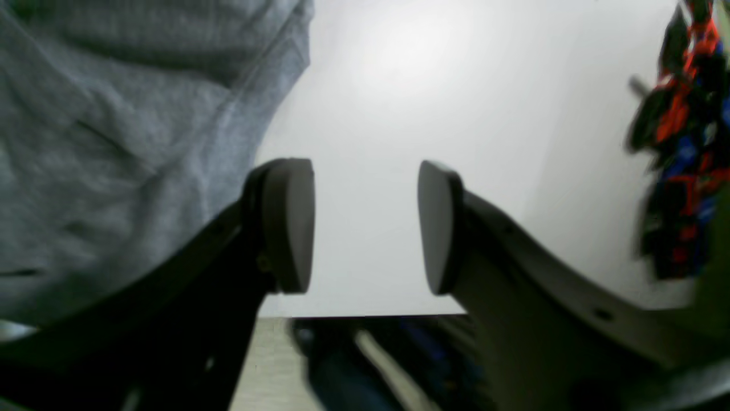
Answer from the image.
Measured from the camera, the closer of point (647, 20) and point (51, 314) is point (51, 314).
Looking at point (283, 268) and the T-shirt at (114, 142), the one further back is the T-shirt at (114, 142).
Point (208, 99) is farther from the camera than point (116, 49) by 25 mm.
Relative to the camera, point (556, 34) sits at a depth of 308 mm.
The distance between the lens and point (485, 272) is 80 mm.
